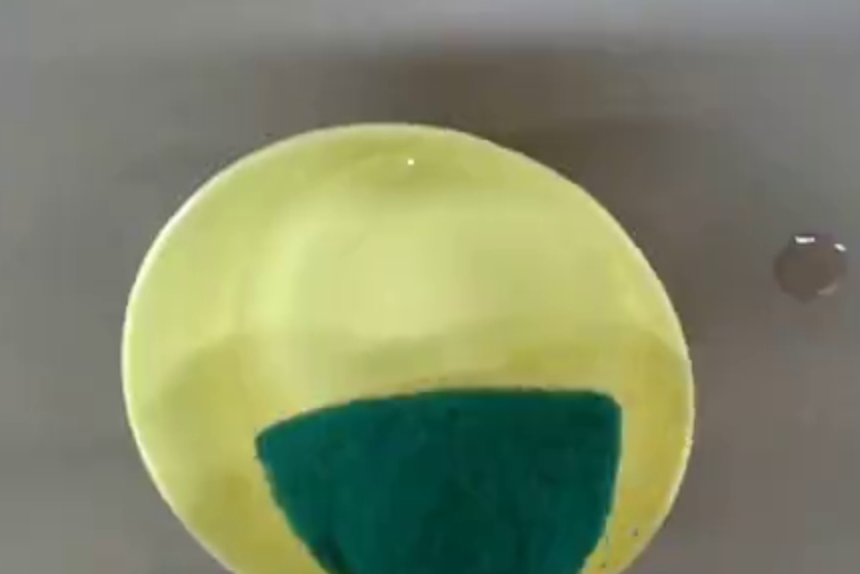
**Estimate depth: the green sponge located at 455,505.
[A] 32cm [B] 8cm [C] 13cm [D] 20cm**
C

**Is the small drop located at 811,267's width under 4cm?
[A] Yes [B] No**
A

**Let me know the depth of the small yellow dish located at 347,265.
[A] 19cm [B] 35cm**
A

